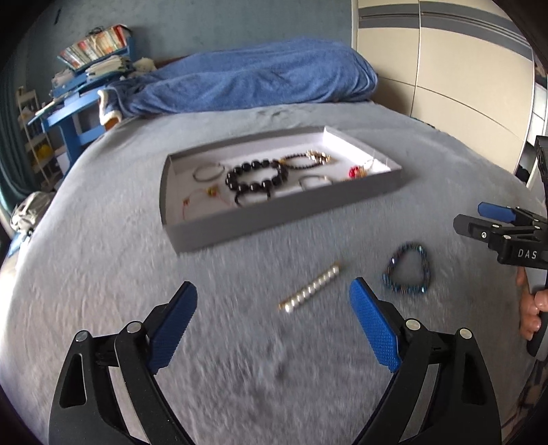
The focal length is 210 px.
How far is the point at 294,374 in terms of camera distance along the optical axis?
0.108 meters

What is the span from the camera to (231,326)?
135 mm

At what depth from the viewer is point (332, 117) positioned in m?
0.601

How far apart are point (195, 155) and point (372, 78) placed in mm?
1034

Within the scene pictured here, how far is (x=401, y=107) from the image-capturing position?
122.9cm

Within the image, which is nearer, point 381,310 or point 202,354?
point 381,310

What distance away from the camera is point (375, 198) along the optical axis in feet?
0.812

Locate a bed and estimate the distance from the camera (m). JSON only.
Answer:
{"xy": [102, 274], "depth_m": 0.161}

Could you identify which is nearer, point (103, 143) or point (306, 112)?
point (103, 143)

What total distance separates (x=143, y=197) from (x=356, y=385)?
327 millimetres

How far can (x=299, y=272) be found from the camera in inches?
6.69

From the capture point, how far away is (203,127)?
519 millimetres

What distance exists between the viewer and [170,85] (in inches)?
28.29

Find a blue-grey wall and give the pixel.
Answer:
(205, 27)

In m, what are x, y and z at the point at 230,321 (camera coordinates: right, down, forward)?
(-0.031, 0.068, 0.138)

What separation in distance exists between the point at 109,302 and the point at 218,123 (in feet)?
1.782

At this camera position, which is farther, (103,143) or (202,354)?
(103,143)

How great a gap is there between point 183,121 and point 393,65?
1633 millimetres

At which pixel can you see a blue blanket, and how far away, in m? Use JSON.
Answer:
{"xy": [247, 81], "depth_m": 0.776}

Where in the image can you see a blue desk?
(69,116)

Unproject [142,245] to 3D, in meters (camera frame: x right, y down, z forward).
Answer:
(-0.140, 0.021, 0.193)
